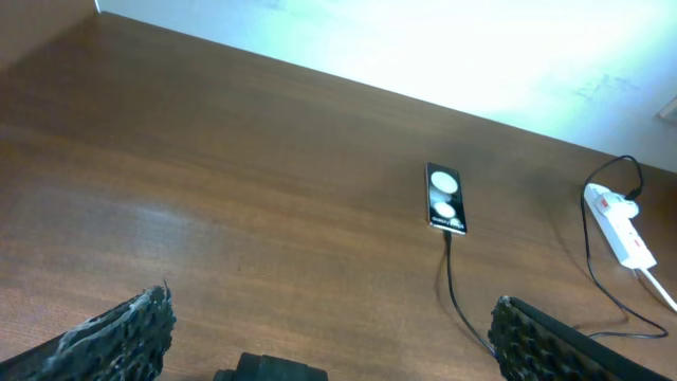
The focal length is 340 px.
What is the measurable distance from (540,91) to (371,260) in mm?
657

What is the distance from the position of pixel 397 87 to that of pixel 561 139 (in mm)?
483

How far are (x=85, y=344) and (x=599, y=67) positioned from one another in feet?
3.358

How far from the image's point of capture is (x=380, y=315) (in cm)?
46.1

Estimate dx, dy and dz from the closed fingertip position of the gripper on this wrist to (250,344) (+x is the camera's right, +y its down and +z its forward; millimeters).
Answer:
(-102, 144, 301)

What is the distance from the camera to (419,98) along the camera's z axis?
886 mm

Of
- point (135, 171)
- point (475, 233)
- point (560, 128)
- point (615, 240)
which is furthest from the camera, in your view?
point (560, 128)

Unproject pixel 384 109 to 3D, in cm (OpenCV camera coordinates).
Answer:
(10.7, -19.2, 81.0)

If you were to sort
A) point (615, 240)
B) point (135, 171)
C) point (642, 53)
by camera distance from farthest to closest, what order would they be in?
1. point (642, 53)
2. point (615, 240)
3. point (135, 171)

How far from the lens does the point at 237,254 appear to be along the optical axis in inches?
18.41

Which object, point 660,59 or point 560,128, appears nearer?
point 660,59

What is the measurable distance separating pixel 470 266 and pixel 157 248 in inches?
18.36

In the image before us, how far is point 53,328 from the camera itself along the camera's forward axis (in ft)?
1.172

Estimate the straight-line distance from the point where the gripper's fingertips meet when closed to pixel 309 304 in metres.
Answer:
0.371

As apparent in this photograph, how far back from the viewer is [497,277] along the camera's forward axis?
0.556 metres

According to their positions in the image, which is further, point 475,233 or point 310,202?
point 475,233

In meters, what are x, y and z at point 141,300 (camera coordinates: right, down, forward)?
(-0.049, 0.027, 0.085)

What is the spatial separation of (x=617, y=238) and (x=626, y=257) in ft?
0.141

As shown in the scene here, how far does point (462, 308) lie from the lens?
500mm

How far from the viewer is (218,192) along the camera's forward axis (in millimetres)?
530

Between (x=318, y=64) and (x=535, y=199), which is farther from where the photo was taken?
(x=318, y=64)

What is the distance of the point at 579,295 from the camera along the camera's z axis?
574 mm

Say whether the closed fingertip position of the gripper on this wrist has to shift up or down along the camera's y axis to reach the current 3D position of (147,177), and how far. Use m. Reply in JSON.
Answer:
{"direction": "up", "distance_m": 0.055}

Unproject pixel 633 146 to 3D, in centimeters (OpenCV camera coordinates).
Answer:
(80.7, -12.3, 93.3)

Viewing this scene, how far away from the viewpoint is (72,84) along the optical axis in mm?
606

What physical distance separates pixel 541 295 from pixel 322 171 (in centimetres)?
41.7

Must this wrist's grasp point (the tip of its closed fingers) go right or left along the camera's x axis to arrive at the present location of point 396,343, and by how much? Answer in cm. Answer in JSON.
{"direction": "right", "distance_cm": 7.4}
